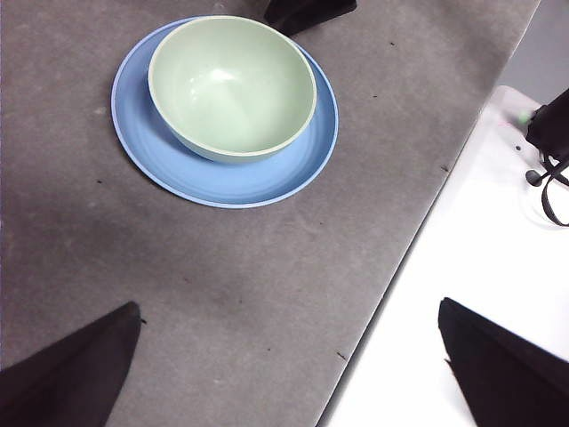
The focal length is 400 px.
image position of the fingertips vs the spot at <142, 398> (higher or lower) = higher
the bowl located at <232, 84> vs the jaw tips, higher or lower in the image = higher
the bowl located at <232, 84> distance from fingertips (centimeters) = 31.4
